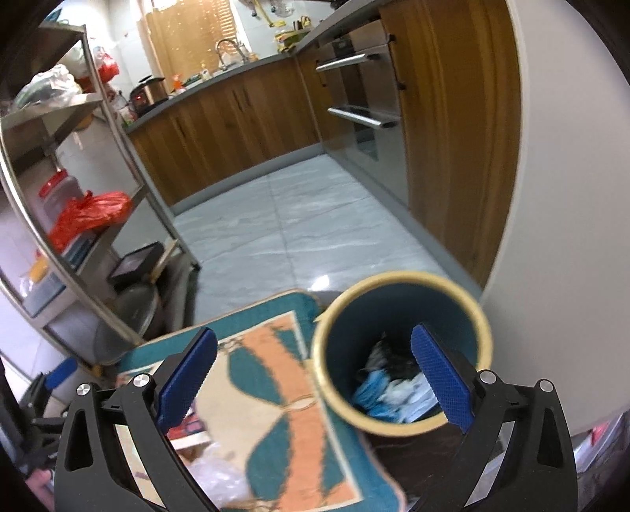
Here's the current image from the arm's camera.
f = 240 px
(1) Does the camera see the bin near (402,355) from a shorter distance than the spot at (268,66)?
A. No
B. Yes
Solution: B. Yes
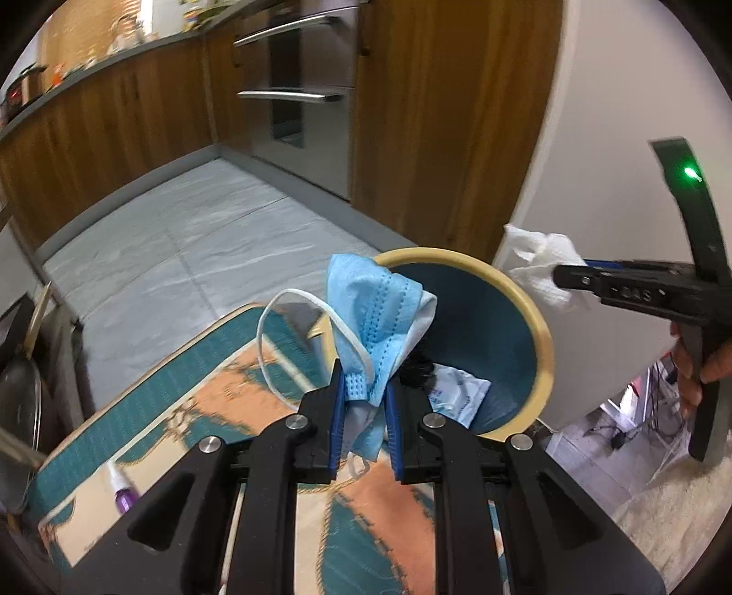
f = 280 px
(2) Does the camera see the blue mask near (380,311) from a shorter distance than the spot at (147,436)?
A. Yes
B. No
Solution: A. Yes
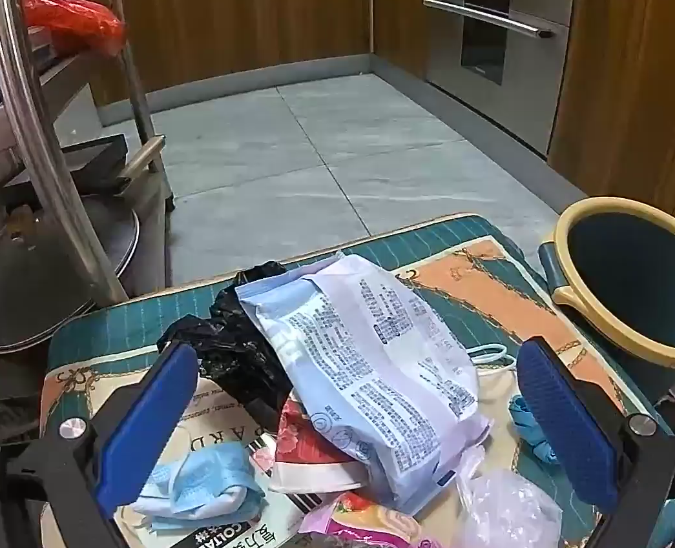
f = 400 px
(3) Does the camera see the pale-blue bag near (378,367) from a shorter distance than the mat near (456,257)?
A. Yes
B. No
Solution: A. Yes
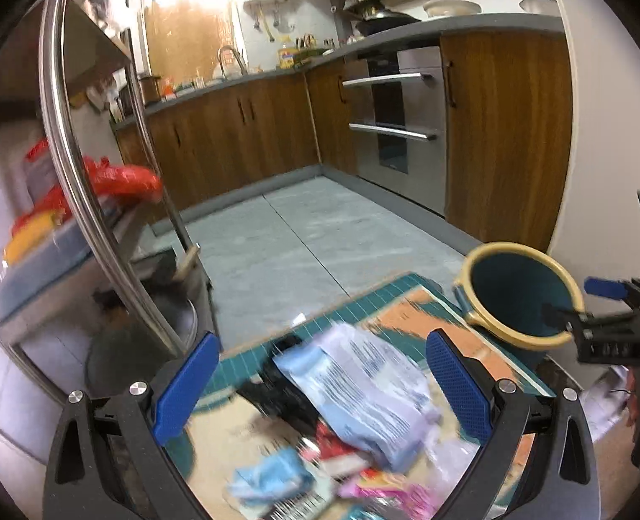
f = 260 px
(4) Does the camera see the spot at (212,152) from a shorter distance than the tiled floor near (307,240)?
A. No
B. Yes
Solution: A. No
